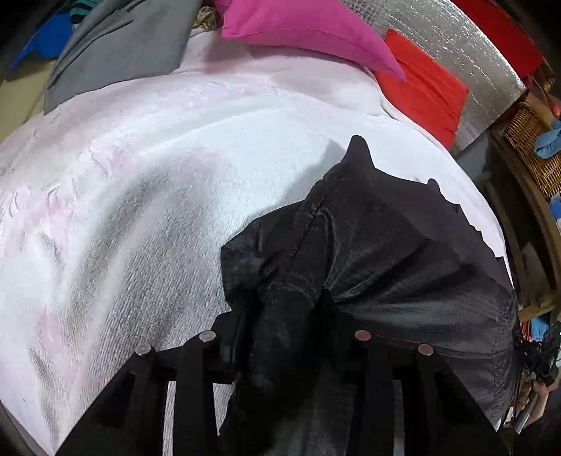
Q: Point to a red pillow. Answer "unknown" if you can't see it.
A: x=424, y=87
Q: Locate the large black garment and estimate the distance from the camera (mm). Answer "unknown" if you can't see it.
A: x=368, y=245, 125 millimetres
